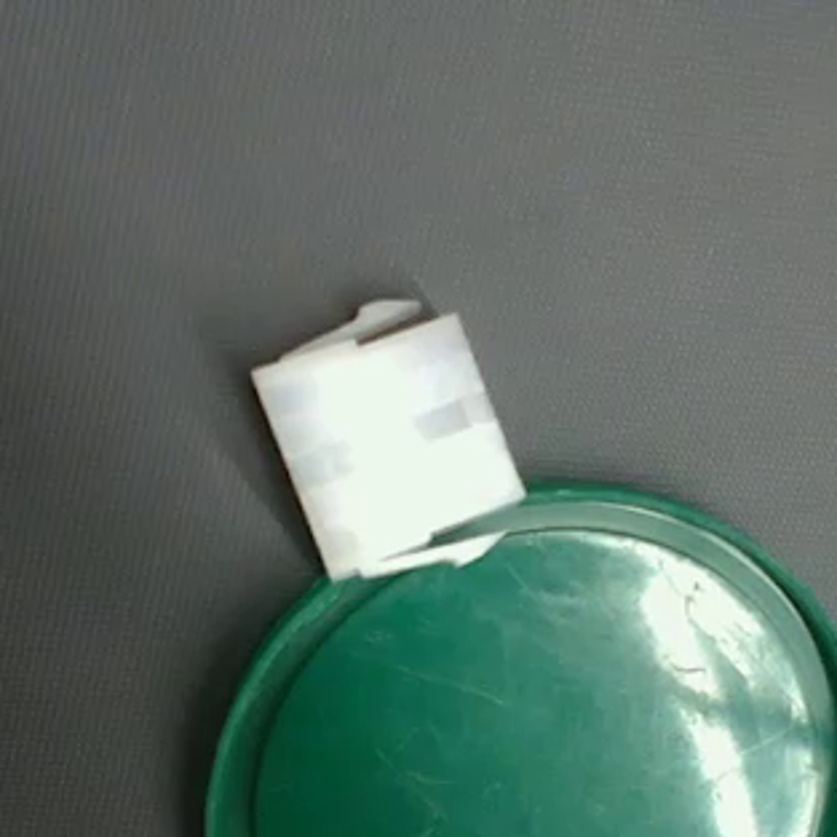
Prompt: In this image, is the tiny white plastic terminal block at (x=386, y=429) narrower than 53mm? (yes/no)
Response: Yes

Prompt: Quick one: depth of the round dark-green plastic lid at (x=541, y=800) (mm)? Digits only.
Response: 214

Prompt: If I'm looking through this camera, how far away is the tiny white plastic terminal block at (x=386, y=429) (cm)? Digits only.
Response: 18.5

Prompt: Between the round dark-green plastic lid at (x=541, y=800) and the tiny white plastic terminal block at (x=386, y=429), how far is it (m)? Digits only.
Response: 0.057

